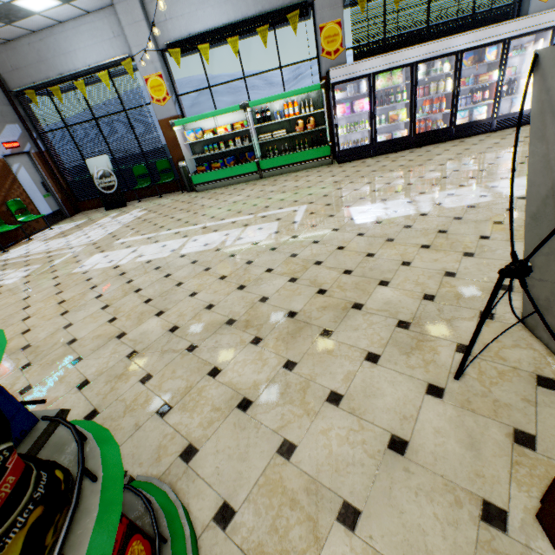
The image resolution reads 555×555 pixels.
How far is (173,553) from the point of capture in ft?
4.02

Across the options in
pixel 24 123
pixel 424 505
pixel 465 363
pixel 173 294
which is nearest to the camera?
pixel 424 505

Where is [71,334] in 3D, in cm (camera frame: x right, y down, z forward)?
(-241, 67, 325)

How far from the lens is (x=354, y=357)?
2.10 meters

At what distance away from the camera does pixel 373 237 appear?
3723mm

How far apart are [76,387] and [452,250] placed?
3969mm

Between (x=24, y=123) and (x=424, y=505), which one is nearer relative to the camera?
(x=424, y=505)

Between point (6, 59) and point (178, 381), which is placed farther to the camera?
point (6, 59)

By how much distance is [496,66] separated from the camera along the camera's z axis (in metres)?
6.92

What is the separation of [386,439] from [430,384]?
49 cm

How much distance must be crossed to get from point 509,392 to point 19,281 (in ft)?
23.9

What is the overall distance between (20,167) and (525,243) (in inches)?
487

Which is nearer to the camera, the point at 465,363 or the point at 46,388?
the point at 465,363

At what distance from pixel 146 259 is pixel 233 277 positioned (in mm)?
2117

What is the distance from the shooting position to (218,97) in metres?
75.2

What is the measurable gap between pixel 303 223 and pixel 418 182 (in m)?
2.45

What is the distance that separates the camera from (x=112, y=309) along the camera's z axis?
11.7ft

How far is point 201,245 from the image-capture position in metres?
4.82

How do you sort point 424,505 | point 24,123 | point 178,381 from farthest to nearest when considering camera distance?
point 24,123 → point 178,381 → point 424,505

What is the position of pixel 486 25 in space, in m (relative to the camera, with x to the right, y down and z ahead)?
(5.37, -6.45, 7.11)

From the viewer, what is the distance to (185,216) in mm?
6785

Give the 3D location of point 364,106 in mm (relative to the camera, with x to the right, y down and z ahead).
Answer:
(2355, -4629, 7500)

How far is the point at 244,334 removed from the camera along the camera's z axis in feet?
8.52
